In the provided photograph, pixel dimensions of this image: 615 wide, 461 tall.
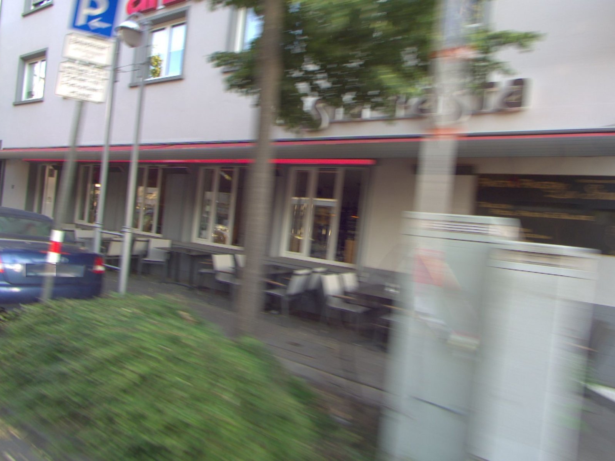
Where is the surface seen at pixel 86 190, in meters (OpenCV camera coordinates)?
(-6.86, -1.18, 11.83)

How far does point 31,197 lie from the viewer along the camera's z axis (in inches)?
504

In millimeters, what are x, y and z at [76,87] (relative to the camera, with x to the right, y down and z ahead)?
(-2090, -1241, 3472)

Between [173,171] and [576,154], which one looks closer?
[576,154]

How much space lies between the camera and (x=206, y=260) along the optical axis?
842 cm

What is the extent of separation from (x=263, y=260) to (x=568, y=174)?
14.4 ft

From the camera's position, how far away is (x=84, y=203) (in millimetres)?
11848

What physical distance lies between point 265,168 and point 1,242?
3360 mm

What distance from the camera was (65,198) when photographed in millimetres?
11507

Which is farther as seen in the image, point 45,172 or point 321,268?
point 45,172

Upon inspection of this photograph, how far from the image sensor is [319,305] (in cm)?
676

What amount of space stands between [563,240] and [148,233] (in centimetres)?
893

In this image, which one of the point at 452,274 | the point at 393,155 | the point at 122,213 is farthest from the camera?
the point at 122,213

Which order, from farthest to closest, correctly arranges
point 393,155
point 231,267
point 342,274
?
point 231,267 → point 342,274 → point 393,155

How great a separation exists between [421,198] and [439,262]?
4.48 metres

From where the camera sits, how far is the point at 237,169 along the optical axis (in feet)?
27.5

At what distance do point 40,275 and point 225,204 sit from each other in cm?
1082

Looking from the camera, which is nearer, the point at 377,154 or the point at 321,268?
the point at 377,154

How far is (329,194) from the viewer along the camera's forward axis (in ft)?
47.8

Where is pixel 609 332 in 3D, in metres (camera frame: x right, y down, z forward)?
(3.20, 1.05, 3.99)

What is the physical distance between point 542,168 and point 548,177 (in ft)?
0.49

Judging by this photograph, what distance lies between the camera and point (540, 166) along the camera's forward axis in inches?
208

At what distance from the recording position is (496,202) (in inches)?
217
